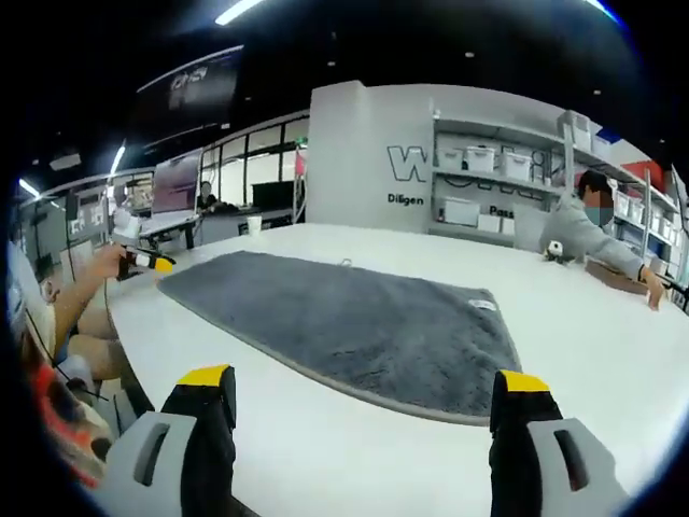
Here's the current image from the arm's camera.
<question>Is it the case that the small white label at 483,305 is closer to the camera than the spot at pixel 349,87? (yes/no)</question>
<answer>Yes</answer>
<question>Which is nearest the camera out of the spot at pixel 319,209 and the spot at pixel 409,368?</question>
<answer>Pretty sure it's the spot at pixel 409,368.</answer>
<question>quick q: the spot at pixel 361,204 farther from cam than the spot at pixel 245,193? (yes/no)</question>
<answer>No</answer>
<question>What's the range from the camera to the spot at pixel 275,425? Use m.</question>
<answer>0.15 metres.</answer>
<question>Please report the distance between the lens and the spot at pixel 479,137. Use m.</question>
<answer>About 2.09 metres from the camera.</answer>
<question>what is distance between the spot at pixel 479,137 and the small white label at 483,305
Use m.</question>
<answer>About 2.67 metres.</answer>
